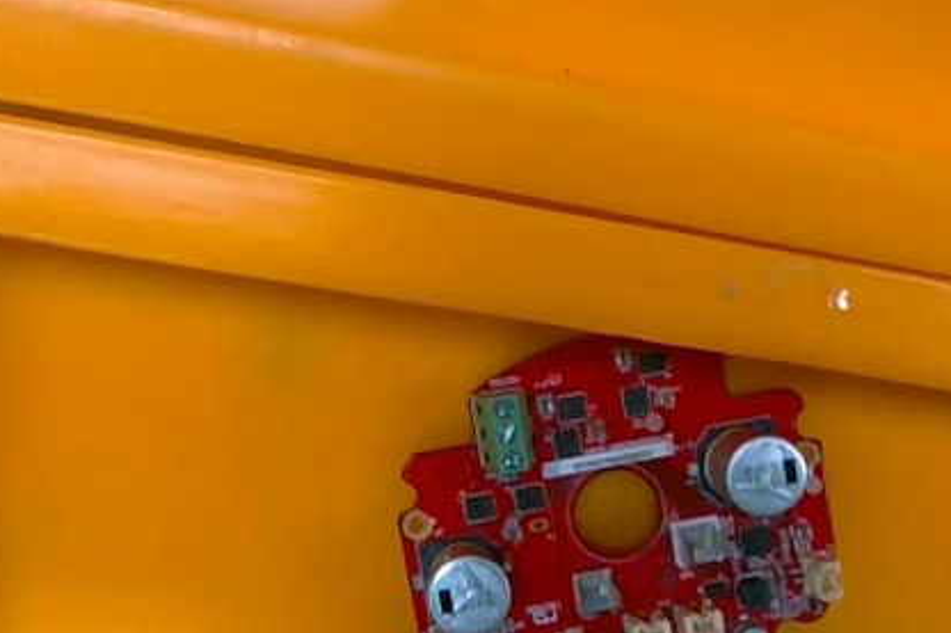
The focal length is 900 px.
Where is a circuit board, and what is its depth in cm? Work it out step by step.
Position in the image: (622, 547)
Endpoints: (411, 575), (829, 514)
Span in pixels = √((829 - 411)² + (575 - 514)²) = 422 px
Physical span ≈ 9.1 cm
Depth = focal length · physical span / span in pixels = 900 · 9.1 / 422 = 19.4 cm
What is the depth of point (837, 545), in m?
0.203
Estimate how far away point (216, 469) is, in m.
0.191
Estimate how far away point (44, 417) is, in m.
0.187
